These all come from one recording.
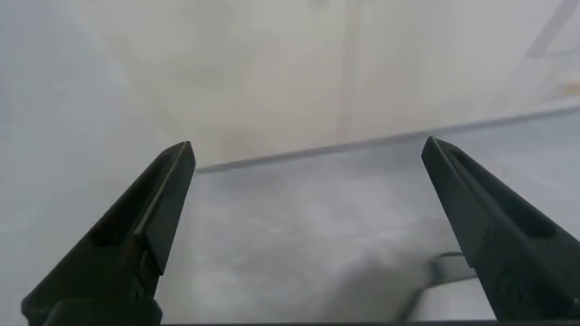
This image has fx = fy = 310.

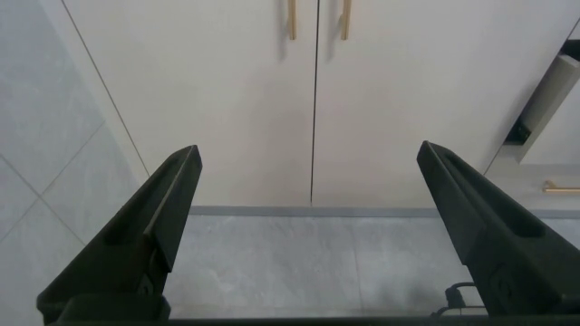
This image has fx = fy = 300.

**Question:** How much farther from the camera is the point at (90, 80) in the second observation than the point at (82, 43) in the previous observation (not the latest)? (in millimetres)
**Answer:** 85 millimetres

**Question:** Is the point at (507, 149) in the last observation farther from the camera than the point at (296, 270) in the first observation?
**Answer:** nope

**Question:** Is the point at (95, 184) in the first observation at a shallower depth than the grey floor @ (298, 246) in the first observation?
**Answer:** yep

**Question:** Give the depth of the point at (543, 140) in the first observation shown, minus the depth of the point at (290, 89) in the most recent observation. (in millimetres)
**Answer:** 396 millimetres

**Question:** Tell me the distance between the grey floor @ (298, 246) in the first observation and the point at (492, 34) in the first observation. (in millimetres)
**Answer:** 638 millimetres

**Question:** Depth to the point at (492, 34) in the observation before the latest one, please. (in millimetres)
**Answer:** 592 millimetres

